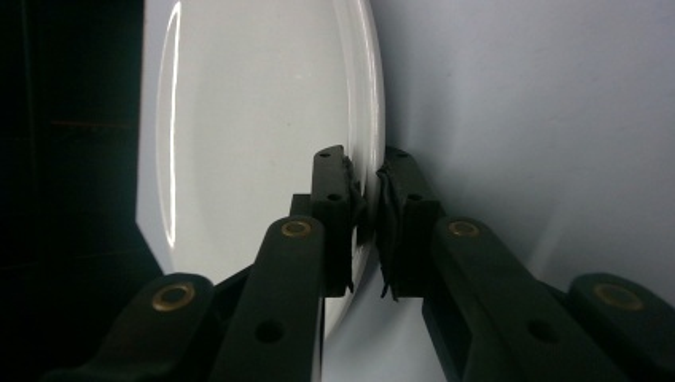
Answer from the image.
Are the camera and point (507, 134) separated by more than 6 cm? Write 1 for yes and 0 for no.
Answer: 1
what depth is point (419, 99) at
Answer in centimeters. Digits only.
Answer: 9.7
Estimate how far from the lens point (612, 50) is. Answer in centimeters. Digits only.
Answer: 6.4
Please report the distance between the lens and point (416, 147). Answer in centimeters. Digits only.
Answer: 9.5
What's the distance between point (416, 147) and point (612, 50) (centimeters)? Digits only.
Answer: 4.5
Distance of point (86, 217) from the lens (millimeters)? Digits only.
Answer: 921
